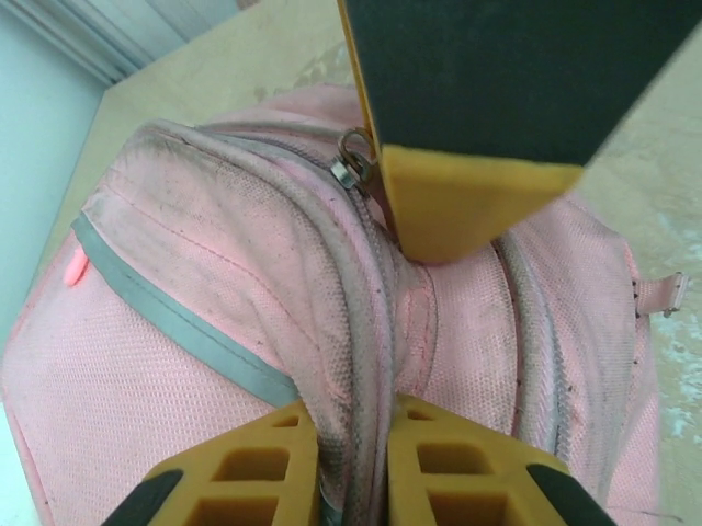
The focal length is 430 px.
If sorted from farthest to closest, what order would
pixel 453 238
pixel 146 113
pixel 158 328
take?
pixel 146 113 > pixel 158 328 > pixel 453 238

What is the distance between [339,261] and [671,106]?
0.225 m

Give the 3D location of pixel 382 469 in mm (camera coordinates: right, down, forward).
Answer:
(6, 35, 71)

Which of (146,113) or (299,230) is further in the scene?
(146,113)

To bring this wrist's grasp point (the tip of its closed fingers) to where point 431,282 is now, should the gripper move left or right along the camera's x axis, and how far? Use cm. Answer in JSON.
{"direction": "right", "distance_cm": 2.2}

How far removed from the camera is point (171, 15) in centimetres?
58.2

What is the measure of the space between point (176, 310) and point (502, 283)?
9.0 cm

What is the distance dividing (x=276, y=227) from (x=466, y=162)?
0.049 metres

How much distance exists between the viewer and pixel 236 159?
112 mm

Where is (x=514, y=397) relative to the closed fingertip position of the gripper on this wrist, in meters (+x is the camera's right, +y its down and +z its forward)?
(0.038, -0.003, 0.004)

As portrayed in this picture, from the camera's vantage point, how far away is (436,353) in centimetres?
10.7

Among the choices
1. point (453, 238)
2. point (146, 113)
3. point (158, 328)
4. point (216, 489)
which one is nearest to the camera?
point (216, 489)

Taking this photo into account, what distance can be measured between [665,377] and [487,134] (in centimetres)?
16.7

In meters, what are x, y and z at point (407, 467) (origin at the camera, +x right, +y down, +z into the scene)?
(0.009, 0.031, 0.064)

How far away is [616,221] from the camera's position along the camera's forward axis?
20.8 cm

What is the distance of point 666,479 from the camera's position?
0.533 ft

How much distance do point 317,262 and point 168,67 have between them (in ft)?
1.840

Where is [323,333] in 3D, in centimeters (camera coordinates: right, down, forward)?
(-0.5, 1.4, 8.4)

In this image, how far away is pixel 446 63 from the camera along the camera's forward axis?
0.061 m

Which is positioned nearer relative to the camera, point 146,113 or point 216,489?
point 216,489

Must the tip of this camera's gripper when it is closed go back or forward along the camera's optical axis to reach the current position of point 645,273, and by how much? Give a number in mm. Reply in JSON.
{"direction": "forward", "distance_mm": 99}

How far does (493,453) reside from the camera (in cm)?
6.7

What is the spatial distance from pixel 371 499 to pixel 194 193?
3.68 inches

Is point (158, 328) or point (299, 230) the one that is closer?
point (299, 230)

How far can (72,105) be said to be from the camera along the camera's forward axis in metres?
0.654

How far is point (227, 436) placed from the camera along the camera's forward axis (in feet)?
0.245

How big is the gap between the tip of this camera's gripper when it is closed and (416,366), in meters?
0.022
